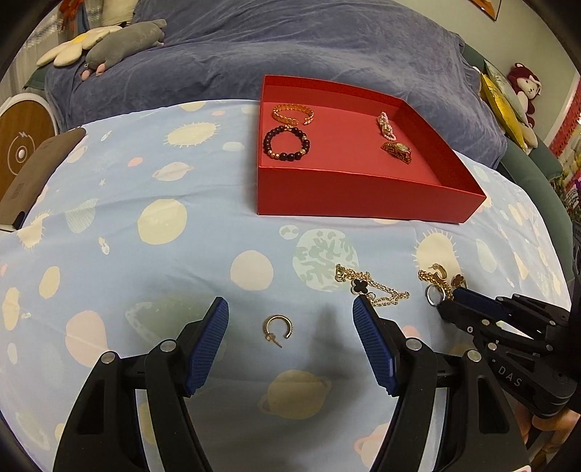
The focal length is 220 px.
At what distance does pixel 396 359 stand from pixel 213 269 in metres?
0.126

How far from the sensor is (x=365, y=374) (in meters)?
0.125

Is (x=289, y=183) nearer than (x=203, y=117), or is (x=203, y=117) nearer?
(x=289, y=183)

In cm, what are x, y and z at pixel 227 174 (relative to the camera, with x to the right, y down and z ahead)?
(-6.1, -6.6, 20.0)

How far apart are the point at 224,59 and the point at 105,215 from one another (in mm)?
689

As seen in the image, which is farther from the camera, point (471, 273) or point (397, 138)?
point (397, 138)

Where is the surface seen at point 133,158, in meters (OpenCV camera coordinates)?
(-0.185, -0.100, 0.200)

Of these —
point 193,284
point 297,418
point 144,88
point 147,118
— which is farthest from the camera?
point 144,88

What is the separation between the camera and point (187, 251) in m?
0.153

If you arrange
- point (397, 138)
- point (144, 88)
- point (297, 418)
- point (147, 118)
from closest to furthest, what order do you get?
point (297, 418) < point (147, 118) < point (397, 138) < point (144, 88)

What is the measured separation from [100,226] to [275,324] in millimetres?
176

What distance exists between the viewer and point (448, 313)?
0.145 m

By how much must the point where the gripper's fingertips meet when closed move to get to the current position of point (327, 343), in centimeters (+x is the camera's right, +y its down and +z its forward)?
(2.3, 2.9, 0.4)

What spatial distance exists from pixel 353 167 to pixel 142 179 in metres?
0.227

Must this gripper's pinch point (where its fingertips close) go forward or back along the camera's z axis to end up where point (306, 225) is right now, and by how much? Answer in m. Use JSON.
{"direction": "forward", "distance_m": 0.048}

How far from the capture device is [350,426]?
104mm

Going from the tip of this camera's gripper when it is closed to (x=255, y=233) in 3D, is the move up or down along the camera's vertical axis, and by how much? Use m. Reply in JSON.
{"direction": "up", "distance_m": 0.043}

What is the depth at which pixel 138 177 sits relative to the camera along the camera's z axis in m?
0.185

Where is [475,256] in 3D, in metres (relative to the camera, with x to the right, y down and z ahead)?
(0.213, 0.014, 0.197)

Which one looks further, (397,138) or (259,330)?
(397,138)

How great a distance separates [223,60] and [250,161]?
626mm

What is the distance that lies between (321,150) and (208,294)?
0.199 metres

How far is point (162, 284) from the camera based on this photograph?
13.7 centimetres

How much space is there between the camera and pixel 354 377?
0.123m

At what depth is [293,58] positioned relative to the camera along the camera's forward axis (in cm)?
55.2

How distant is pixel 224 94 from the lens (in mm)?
594

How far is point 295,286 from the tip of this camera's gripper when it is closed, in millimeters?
23
